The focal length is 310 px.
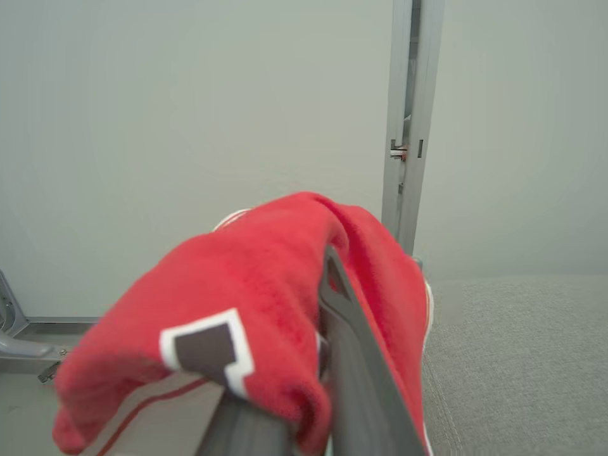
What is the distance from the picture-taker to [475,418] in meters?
0.26

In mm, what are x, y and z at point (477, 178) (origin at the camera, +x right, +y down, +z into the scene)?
(352, -100, 628)

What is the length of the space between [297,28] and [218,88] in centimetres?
17.7

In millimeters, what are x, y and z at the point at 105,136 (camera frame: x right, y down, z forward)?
(-398, -184, 610)

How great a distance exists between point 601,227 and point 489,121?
365mm

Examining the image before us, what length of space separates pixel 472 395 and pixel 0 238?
3.233 feet

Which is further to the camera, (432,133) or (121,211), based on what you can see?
(121,211)

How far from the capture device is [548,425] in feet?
0.77

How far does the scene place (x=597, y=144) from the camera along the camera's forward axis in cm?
59.1

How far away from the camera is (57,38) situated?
538 mm

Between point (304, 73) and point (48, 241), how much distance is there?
0.69 metres

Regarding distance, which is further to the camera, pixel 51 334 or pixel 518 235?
pixel 51 334

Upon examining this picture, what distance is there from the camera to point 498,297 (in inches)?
15.00

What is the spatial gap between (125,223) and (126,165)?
0.440 feet

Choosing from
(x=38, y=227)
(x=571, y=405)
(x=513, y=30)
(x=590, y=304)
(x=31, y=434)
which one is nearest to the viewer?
(x=571, y=405)

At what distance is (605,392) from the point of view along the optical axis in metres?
0.25

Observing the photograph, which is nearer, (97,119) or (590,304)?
(590,304)

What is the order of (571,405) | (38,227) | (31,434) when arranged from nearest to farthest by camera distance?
1. (571,405)
2. (31,434)
3. (38,227)

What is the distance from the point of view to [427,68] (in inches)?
21.88

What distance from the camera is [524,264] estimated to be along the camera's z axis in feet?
2.30

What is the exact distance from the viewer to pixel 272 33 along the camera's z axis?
0.54 meters

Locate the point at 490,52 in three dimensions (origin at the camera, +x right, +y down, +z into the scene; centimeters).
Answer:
(32.9, -30.9, 53.8)

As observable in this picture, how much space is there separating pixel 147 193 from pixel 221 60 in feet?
1.02
